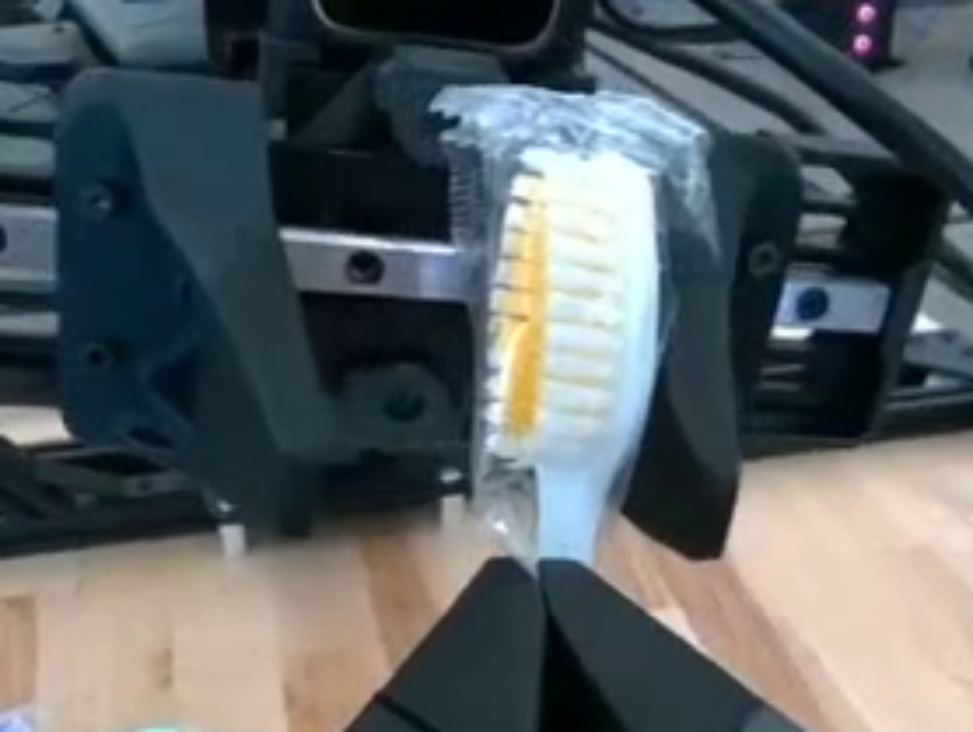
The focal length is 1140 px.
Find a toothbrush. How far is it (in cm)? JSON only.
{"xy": [579, 236], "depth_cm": 11.5}
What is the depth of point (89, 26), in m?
0.998
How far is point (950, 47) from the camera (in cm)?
512.5
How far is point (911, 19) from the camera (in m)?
5.187
